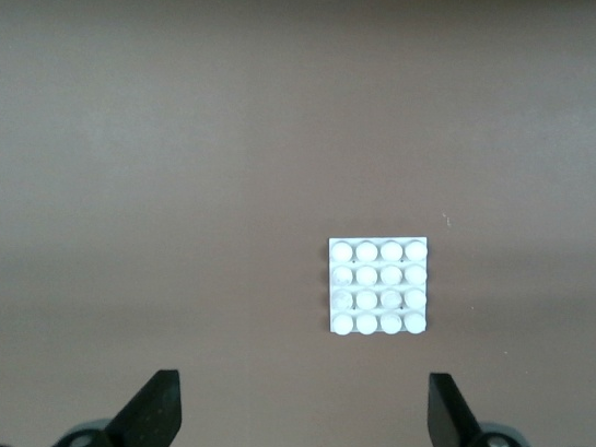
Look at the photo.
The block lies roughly 39.8 centimeters from the fingertips.
